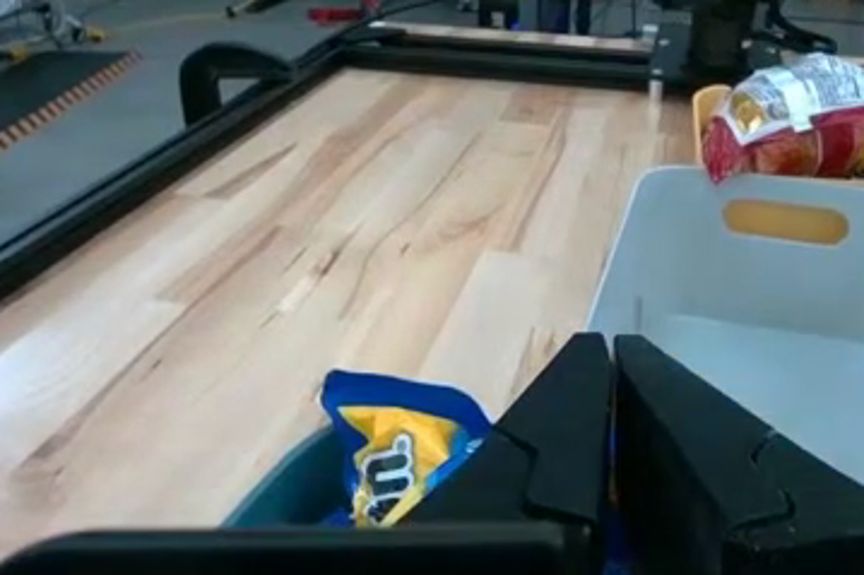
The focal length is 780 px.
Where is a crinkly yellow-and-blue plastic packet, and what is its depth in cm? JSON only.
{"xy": [410, 424], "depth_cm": 19.5}
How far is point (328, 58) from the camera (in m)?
0.782
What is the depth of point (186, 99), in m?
0.704
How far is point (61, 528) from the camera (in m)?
0.288
